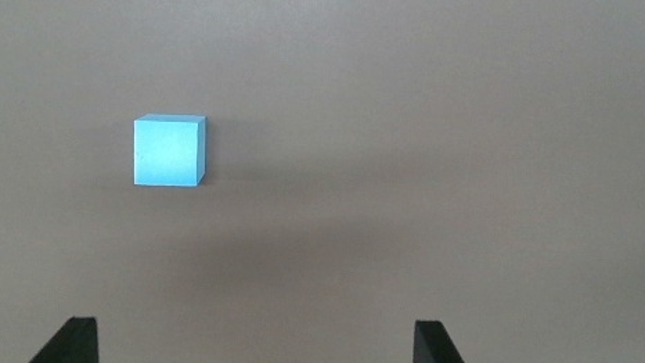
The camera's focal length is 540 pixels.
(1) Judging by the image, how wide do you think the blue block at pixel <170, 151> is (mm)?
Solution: 66 mm.
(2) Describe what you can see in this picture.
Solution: A light blue block sits toward the upper left of a plain grey-brown surface. Two dark gripper fingers poke in from the bottom edge, and soft shadows fall across the middle of the surface. Nothing else is on it.
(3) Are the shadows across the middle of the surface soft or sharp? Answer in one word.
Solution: Soft
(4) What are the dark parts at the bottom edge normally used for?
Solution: They are gripper fingers, used for grasping and holding objects.
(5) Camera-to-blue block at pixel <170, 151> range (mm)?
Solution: 496 mm.
